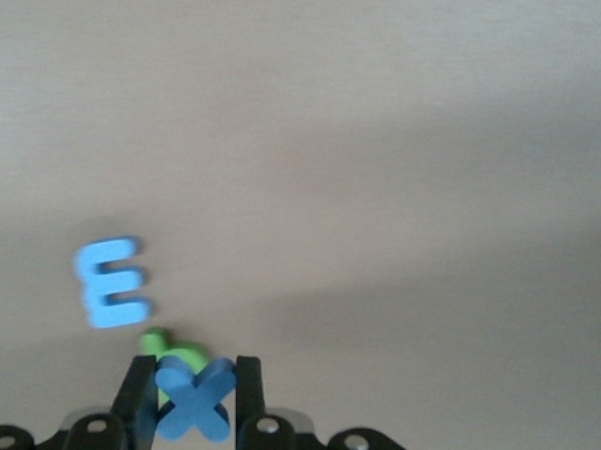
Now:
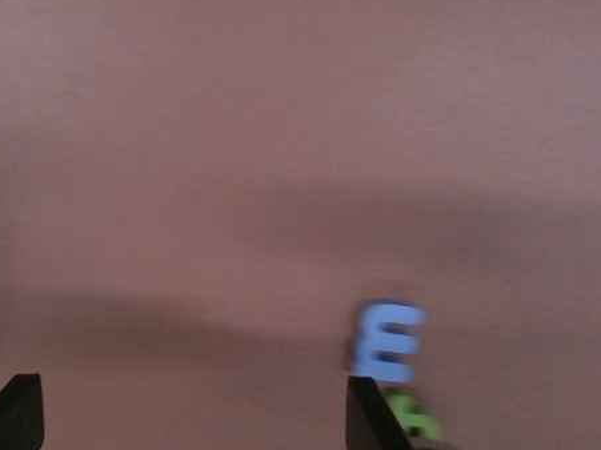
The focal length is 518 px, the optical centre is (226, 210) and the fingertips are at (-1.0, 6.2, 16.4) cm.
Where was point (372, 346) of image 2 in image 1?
[97, 291]
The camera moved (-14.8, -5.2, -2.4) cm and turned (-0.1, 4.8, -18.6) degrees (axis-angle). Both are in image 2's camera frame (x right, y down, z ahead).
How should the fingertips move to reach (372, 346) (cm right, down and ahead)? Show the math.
Match in image 1: (97, 291)
Lens distortion: small
Without the rotation = (97, 291) rotated by (0.1, -4.8, 18.6) degrees = (31, 239)
Parallax in x = 31 − 372 = -341 px
Pixels from centre = 31 − 226 = -195 px
Depth = (focal length × move right − pixels from centre × move ahead) ÷ parallax = (518 × (-14.8) − (-195) × (-2.4)) ÷ (-341) = (-7666.4 − 468) ÷ (-341) = -8134.4 ÷ (-341) = 23.9 cm
Right of the camera = (x − centre x) × depth ÷ focal length = (372 − 226) × 23.9 ÷ 518 = 6.7 cm
Down from the camera = (y − centre y) × depth ÷ focal length = (346 − 210) × 23.9 ÷ 518 = 6.3 cm
Offset = (right, down, depth) − fingertips = (6.7, 6.3, 23.9) − (-1.0, 6.2, 16.4) = (7.7, 0.1, 7.5) cm
Between the fingers? no
